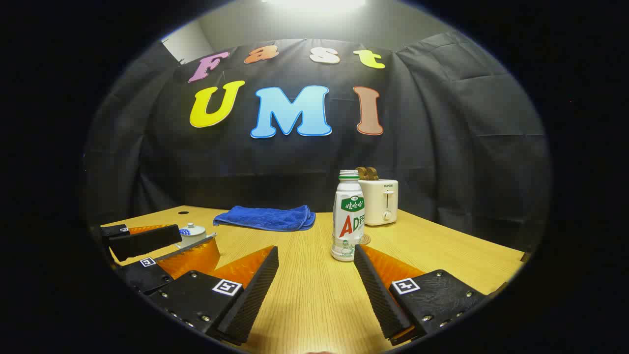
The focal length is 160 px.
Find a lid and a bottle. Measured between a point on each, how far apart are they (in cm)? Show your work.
Lid: at (193, 230), depth ≈ 23.9 cm
Bottle: at (348, 213), depth ≈ 27.0 cm
Gap across the image ≈ 32.0 cm
Depth gap = 27.0 - 23.9 = 3.1 cm
Distance = sqrt(gap across the image^2 + depth gap^2) = sqrt(32.0^2 + 3.1^2) = 32.1 cm
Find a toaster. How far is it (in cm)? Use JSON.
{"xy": [379, 190], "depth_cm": 45.9}
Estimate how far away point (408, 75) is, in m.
0.656
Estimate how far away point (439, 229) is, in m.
0.366
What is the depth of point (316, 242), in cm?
37.8
